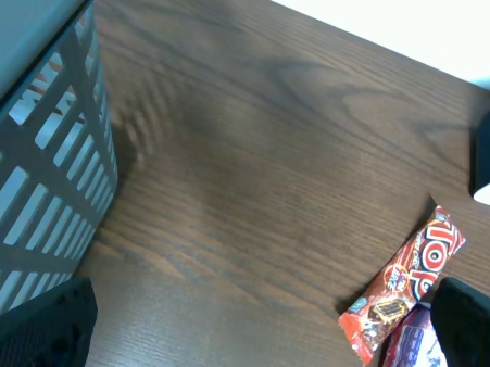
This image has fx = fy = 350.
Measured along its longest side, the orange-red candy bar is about 16.3 cm.
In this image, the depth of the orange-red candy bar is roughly 34.5 cm.
